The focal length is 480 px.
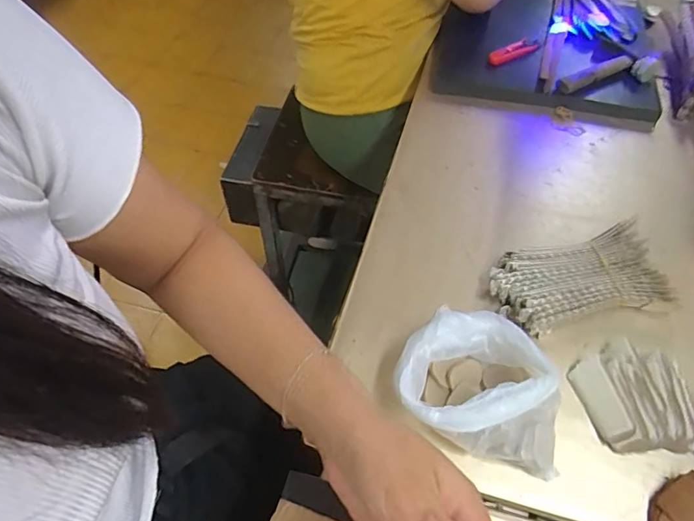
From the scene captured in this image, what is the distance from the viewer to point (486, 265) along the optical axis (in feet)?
1.66

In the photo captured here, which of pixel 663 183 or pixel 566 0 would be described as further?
pixel 566 0

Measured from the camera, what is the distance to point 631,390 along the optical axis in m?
0.40

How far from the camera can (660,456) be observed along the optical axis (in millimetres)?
390

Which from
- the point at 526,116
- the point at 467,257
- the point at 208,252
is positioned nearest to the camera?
the point at 208,252

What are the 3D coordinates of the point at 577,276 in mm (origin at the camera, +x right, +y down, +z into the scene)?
(225, 15, 460)

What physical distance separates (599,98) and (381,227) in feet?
1.18

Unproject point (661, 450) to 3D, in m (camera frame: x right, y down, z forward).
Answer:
(0.262, 0.158, 0.392)

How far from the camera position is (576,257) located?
47.0cm

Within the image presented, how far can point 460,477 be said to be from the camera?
24.8 cm

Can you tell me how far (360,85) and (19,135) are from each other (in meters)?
0.59

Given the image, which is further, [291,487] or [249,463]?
[249,463]

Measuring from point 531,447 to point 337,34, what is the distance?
1.919 feet

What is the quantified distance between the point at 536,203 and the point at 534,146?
101 millimetres

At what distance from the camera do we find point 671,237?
51.2 centimetres

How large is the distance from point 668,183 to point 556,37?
296 mm

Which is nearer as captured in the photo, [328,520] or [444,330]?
[328,520]

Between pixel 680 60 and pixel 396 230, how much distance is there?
0.51 meters

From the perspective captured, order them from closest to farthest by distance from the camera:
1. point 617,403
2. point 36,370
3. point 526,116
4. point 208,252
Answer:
point 36,370 → point 208,252 → point 617,403 → point 526,116

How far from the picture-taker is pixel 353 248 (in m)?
1.22

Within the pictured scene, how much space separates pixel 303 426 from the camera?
30.4 cm

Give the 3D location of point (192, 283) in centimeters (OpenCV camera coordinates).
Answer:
(-10.9, 1.6, 34.6)

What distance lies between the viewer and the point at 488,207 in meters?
0.55
